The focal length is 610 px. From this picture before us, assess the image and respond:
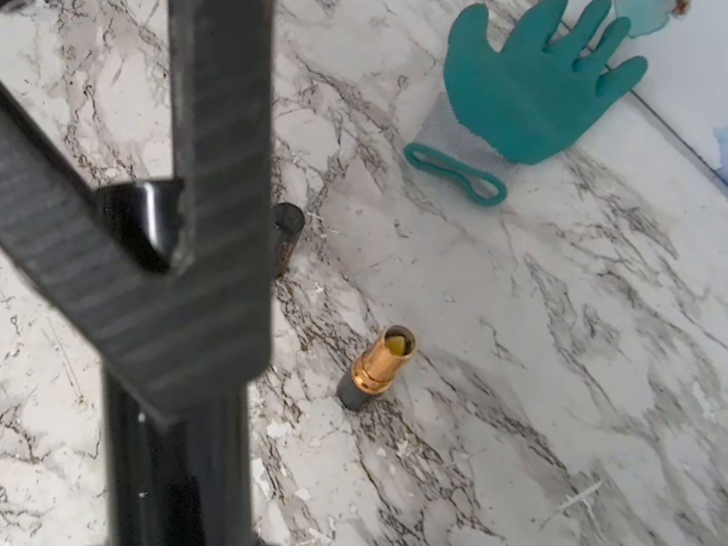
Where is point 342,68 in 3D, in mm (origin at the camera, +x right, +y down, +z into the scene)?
(-18, -142, 467)

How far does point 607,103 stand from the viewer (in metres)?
0.514

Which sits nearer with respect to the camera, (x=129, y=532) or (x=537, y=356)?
(x=129, y=532)

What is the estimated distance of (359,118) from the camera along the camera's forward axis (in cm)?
44.7

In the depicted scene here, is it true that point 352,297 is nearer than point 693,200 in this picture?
Yes

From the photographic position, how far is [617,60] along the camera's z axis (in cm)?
57.0

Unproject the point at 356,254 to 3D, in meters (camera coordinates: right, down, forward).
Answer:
(-0.008, -0.011, 0.391)

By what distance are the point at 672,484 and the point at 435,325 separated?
133 millimetres

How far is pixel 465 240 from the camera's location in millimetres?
423

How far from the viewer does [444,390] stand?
1.206ft

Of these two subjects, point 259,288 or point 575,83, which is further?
point 575,83

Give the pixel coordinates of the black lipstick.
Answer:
(174,522)

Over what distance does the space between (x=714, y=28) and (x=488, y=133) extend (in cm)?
18.5

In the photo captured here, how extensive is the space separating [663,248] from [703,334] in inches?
2.17

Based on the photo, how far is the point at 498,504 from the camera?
0.347 meters

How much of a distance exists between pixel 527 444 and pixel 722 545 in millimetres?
97

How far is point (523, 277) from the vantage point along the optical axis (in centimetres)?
42.4

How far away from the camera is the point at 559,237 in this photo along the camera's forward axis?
44.9cm
